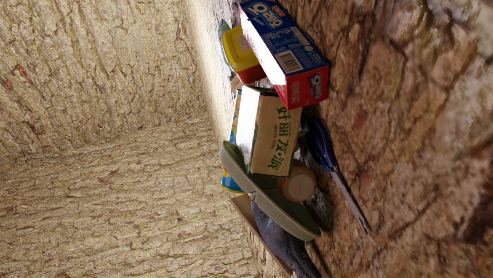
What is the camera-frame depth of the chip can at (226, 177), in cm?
74.5
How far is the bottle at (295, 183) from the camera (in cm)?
59.8
